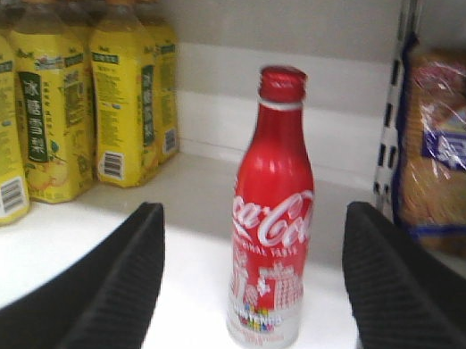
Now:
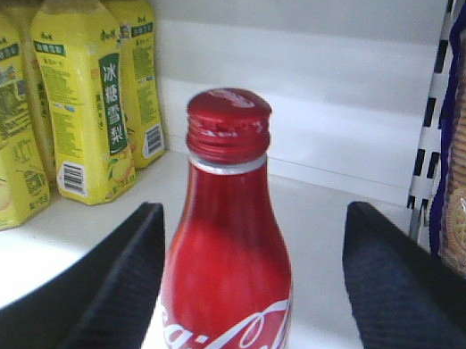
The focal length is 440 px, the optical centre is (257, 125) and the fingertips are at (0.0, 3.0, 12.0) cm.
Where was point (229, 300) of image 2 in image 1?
[282, 185]
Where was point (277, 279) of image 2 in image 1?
[307, 177]
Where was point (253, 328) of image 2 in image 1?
[295, 204]
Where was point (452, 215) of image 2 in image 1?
[406, 182]
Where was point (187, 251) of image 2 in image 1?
[256, 158]
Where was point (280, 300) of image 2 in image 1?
[310, 189]
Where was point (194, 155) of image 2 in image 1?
[264, 98]
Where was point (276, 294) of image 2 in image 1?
[307, 185]
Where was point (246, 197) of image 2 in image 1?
[292, 125]
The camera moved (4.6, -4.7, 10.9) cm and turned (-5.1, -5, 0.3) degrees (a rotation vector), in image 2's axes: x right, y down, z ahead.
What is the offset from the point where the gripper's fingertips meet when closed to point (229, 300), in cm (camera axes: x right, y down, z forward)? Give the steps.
Match in image 1: (282, 185)
Lens distortion: small
Without the rotation = (282, 185) rotated by (5.1, 5, -0.3) degrees = (321, 146)
Parallax in y = 146 - 300 = -154 px
Pixels from centre = 146 - 125 = 21 px
Depth = (focal length * move down - pixels from centre * move ahead) / parallax = (440 * (-4.7) - 21 * 10.9) / (-154) = (-2068 - 228.9) / (-154) = -2296.9 / (-154) = 14.9 cm
Right of the camera = (x - centre x) * depth / focal length = (229 - 257) * 14.9 / 440 = -0.9 cm
Down from the camera = (y - centre y) * depth / focal length = (300 - 125) * 14.9 / 440 = 5.9 cm
From the fingertips = (right, down, depth) - fingertips = (-0.9, 5.9, 14.9) - (0.0, 3.0, 12.0) = (-0.9, 2.9, 2.9) cm
Between the fingers? no
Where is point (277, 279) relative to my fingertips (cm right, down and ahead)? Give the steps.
Match in image 1: (307, 177)
Lens distortion: small
Without the rotation = (307, 177) rotated by (5.1, 5, -0.3) degrees = (346, 138)
Parallax in y = 138 - 279 = -141 px
Pixels from centre = 138 - 125 = 13 px
Depth = (focal length * move down - pixels from centre * move ahead) / parallax = (440 * (-4.7) - 13 * 10.9) / (-141) = (-2068 - 141.7) / (-141) = -2209.7 / (-141) = 15.7 cm
Right of the camera = (x - centre x) * depth / focal length = (277 - 257) * 15.7 / 440 = 0.7 cm
Down from the camera = (y - centre y) * depth / focal length = (279 - 125) * 15.7 / 440 = 5.5 cm
From the fingertips = (right, down, depth) - fingertips = (0.7, 5.5, 15.7) - (0.0, 3.0, 12.0) = (0.7, 2.5, 3.7) cm
Between the fingers? no
